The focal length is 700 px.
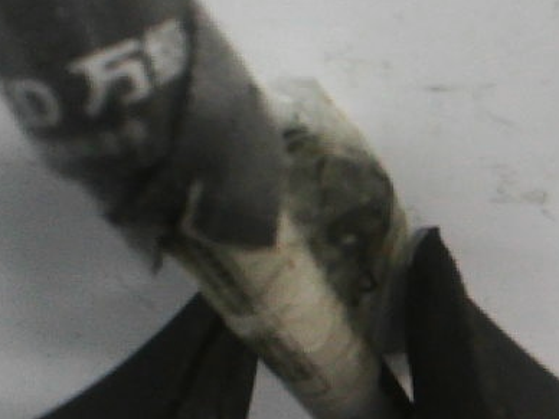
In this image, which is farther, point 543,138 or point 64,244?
point 64,244

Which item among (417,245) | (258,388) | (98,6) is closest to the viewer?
(98,6)

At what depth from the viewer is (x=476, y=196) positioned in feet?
0.346

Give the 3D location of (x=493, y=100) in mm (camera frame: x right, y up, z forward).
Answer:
(30, 15, 96)

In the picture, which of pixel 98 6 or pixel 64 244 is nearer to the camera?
pixel 98 6

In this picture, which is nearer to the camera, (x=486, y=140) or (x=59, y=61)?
(x=59, y=61)

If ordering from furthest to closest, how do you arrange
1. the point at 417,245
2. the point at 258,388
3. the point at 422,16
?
the point at 258,388, the point at 417,245, the point at 422,16

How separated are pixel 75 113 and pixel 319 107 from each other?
0.039 metres

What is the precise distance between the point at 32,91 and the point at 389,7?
0.047 meters

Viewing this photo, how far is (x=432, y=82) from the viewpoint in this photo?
0.316 feet

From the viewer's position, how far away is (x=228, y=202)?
7.7 centimetres

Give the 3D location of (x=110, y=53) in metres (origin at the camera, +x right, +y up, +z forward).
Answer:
(-0.016, 0.015, 0.067)

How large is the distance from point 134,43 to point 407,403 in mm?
75

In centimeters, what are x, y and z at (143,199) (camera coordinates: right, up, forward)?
(-1.4, 0.1, 7.4)

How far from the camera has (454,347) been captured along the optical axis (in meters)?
0.094

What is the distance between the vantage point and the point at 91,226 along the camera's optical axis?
123mm

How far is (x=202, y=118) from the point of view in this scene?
7.4 centimetres

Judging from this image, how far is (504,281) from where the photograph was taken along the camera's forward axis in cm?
11.3

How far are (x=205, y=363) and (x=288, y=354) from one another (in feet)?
0.036

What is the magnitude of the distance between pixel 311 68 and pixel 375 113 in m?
0.011

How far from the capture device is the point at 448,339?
0.317 ft

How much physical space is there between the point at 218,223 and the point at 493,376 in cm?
3.7

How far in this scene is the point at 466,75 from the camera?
95 mm
